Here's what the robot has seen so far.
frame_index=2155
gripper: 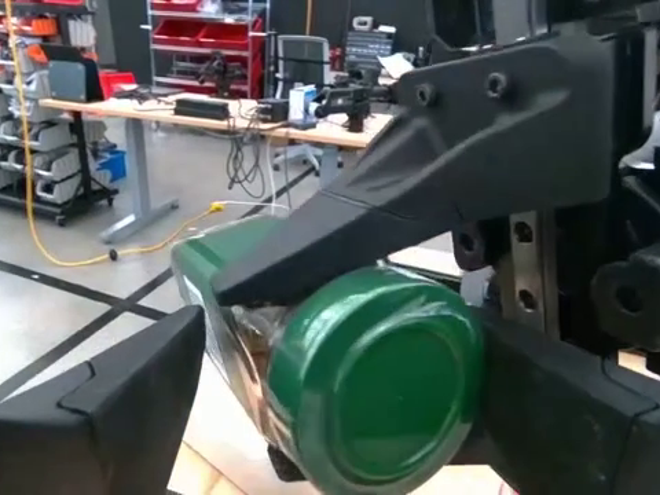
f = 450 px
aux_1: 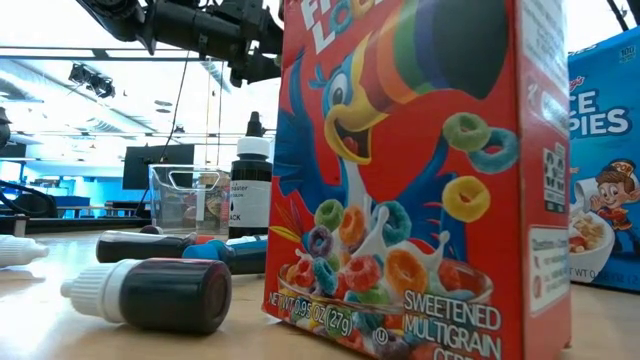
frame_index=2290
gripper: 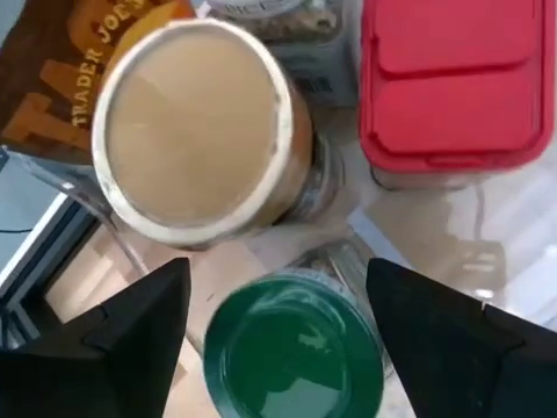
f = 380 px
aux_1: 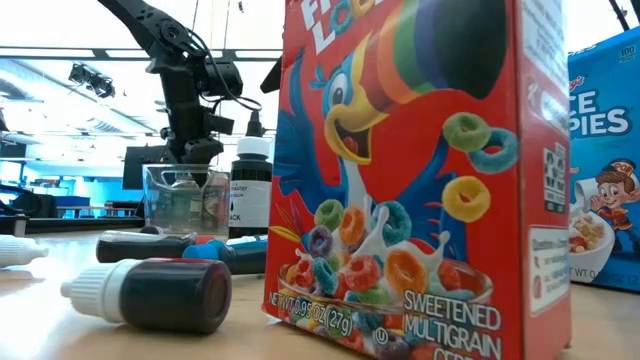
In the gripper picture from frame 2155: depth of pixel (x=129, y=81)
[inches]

Depth: 97.5 inches.

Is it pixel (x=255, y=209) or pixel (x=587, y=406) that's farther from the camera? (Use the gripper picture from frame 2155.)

Pixel (x=255, y=209).

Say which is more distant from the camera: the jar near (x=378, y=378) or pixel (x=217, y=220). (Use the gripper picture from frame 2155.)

Pixel (x=217, y=220) is the farther one.

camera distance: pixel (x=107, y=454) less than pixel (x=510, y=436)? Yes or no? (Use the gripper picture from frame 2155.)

Yes.

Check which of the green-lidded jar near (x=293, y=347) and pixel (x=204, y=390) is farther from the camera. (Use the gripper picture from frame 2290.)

Pixel (x=204, y=390) is farther.

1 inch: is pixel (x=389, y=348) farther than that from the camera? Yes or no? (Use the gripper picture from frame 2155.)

Yes.

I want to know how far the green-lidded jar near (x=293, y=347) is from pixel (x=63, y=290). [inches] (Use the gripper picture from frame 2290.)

My estimate is 8.6 inches.

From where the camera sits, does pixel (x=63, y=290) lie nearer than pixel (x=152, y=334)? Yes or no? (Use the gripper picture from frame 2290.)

No.

